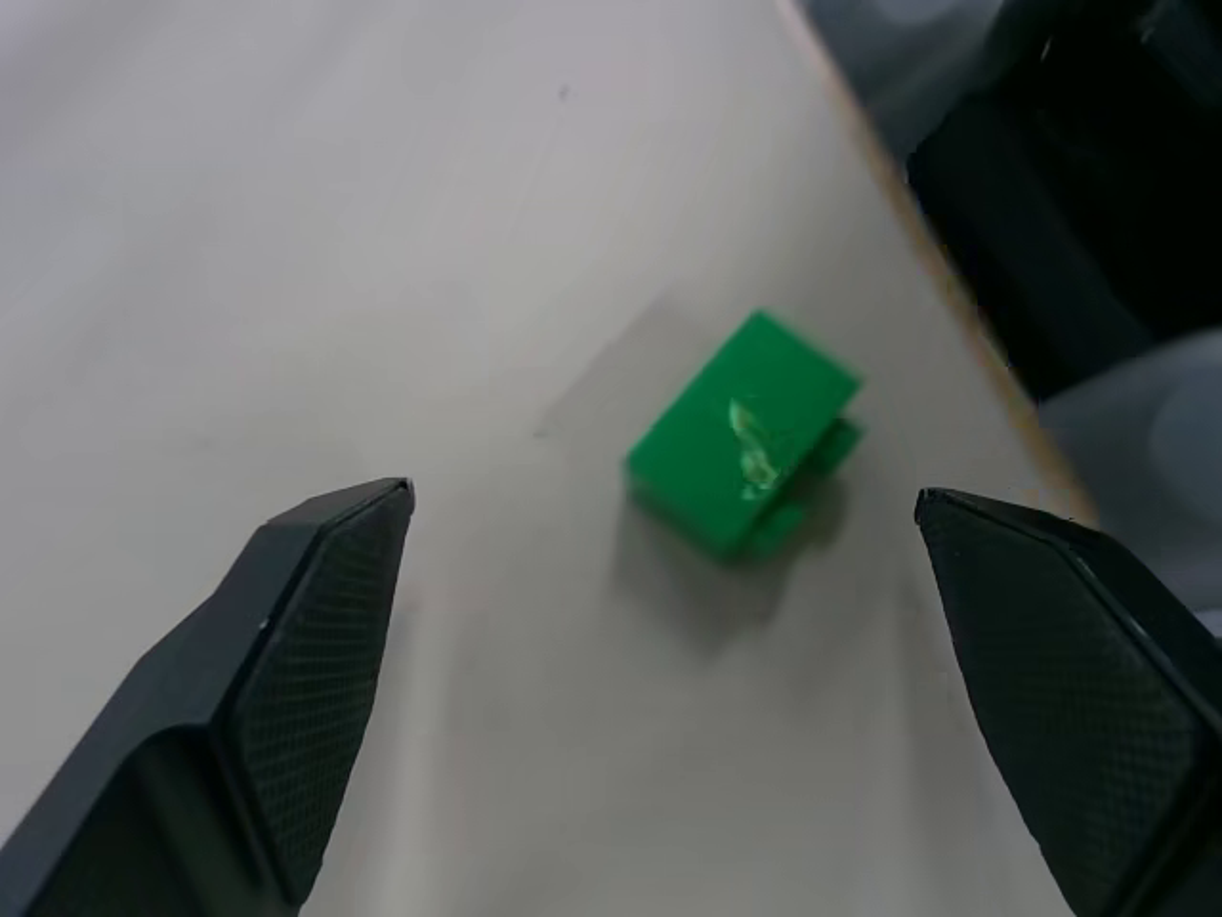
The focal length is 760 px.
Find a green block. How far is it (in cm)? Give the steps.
Position in the image: (753, 425)
Opposite edges: (683, 529), (817, 351)
Apparent size = √((817 - 683)² + (529 - 351)²) = 223 px
Actual size ≈ 3.2 cm
Distance from the camera = focal length × actual size / apparent size = 760 × 3.2 / 223 = 10.9 cm
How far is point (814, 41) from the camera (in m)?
0.160
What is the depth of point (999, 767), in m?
0.081
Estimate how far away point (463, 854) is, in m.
0.105
